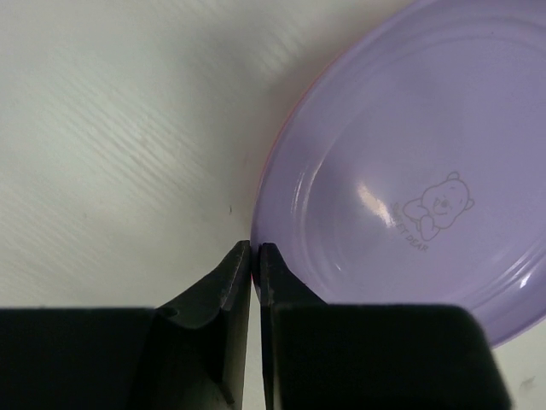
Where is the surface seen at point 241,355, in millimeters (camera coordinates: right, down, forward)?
(-8, 45, 102)

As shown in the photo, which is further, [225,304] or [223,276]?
[223,276]

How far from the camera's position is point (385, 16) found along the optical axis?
139 mm

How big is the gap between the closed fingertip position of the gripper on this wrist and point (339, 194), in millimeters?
48

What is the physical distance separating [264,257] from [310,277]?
0.061 m

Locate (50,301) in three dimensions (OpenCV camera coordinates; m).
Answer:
(-0.126, 0.053, 0.190)

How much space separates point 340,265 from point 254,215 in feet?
0.186

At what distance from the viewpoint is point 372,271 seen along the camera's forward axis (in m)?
0.182

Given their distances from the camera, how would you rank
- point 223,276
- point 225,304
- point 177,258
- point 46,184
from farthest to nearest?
point 177,258, point 46,184, point 223,276, point 225,304

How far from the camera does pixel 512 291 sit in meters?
0.207

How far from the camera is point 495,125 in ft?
0.518

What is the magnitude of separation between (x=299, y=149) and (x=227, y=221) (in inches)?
2.24

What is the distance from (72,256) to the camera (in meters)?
0.178

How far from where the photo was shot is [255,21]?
13.8cm

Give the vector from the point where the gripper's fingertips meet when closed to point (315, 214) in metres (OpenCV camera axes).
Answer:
(0.028, -0.015, 0.014)

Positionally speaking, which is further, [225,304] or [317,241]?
[317,241]

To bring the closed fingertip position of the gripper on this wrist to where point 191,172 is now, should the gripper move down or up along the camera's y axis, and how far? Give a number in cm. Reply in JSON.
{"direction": "up", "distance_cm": 3.5}

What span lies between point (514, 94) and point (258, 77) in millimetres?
119

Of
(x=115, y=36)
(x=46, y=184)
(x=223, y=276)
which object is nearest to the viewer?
(x=223, y=276)

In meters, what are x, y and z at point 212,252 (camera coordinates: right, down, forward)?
(-0.032, 0.023, 0.185)

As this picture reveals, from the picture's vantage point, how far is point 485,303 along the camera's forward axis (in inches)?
8.15

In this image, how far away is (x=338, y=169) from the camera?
15.7 centimetres

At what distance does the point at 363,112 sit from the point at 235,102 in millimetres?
57

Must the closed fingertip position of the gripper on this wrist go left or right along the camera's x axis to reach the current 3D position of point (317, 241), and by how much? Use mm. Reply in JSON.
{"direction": "right", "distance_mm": 30}

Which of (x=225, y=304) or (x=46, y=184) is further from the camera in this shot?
(x=46, y=184)

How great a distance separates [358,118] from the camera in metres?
0.148

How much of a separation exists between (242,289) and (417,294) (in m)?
0.133
